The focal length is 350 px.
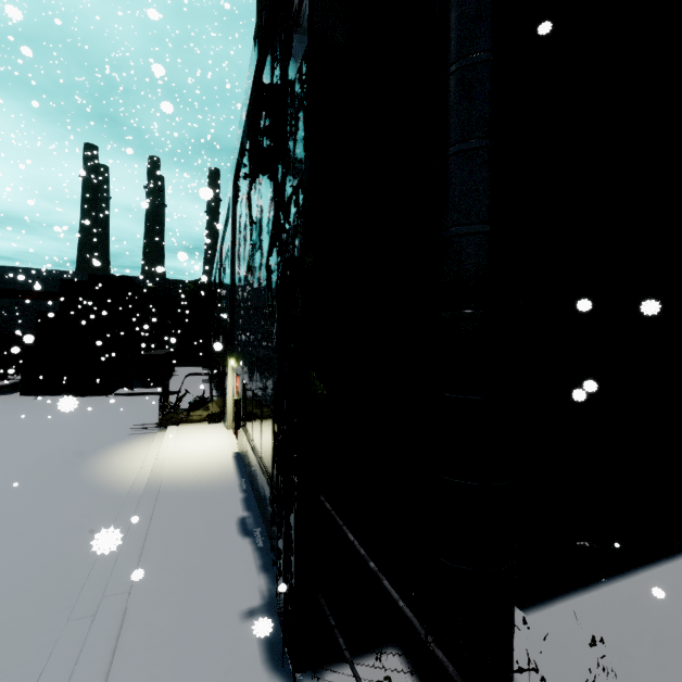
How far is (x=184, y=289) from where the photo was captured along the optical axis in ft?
143

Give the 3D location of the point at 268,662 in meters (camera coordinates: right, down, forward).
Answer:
(-0.81, 3.62, 3.91)

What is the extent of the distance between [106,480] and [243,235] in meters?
8.19

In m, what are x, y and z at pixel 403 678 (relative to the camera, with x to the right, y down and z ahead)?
(0.68, 3.65, 3.76)

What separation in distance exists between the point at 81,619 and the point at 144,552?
1.22m

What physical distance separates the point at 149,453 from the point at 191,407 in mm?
3297

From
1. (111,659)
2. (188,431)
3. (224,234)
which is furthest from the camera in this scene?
(224,234)

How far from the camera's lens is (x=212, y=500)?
7.85 m

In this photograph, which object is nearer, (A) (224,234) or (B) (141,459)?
(B) (141,459)

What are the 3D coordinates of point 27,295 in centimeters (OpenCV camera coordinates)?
(-3411, -491, 3790)

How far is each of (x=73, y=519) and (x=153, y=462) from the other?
333 cm

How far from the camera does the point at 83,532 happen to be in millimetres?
6899

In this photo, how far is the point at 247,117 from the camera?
9.83 metres

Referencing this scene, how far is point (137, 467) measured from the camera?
34.2 feet

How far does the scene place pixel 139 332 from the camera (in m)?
26.5

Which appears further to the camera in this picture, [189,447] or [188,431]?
[188,431]

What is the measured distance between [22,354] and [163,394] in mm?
15020

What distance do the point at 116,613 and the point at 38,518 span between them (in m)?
4.54

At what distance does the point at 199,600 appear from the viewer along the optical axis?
483 centimetres

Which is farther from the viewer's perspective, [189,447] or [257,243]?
[189,447]

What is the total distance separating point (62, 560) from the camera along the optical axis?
6020mm

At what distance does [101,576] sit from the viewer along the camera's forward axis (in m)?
5.55

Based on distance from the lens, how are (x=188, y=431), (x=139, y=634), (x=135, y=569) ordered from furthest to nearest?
(x=188, y=431), (x=135, y=569), (x=139, y=634)
